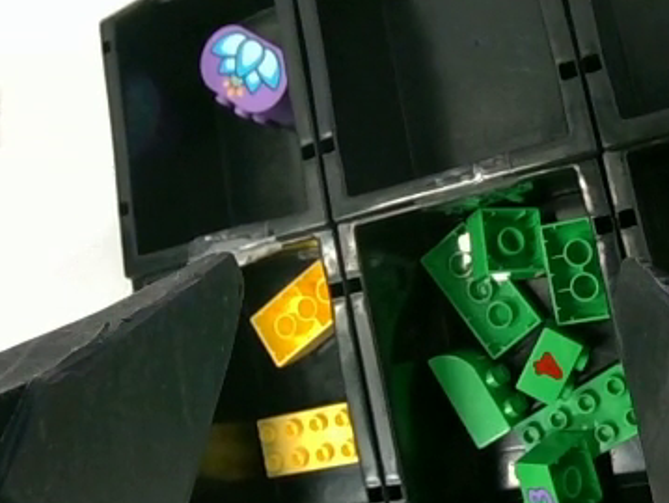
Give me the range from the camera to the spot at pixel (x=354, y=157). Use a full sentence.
In this image, the depth of the spot at pixel (x=354, y=157) is roughly 13.1 in.

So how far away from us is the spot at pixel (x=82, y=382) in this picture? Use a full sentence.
The camera sees the spot at pixel (x=82, y=382) at a depth of 3.8 in.

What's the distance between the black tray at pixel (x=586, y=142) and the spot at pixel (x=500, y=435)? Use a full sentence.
Going straight from the black tray at pixel (x=586, y=142) to the spot at pixel (x=500, y=435) covers 5.7 in.

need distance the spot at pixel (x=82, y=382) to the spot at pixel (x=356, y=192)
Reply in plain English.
Straight-line distance, the spot at pixel (x=82, y=382) to the spot at pixel (x=356, y=192): 9.4 in.

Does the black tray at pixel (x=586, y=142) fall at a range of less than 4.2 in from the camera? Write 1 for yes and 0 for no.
0

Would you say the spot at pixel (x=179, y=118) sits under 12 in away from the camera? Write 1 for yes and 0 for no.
0

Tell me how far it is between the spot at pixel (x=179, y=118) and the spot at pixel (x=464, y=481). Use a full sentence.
From the spot at pixel (x=179, y=118) to the spot at pixel (x=464, y=481) it is 9.8 in.

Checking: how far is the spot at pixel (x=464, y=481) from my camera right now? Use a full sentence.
The spot at pixel (x=464, y=481) is at a depth of 14.1 in.

